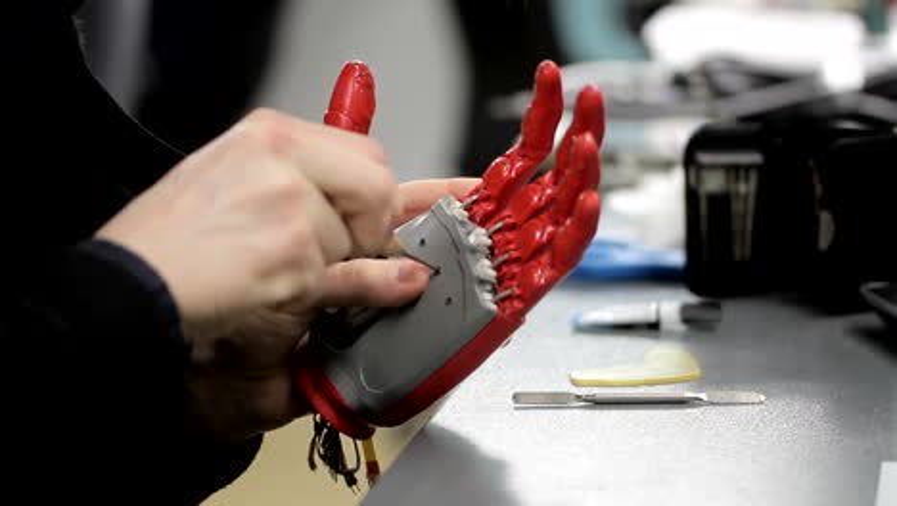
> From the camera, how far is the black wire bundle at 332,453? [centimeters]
105.4 cm.
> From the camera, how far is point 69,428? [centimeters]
86.6 cm.
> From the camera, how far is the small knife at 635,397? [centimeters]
112.5 cm.
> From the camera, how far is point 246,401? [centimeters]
106.2 cm.
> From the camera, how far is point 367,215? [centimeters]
90.9 cm.
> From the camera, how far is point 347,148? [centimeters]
90.2 cm.
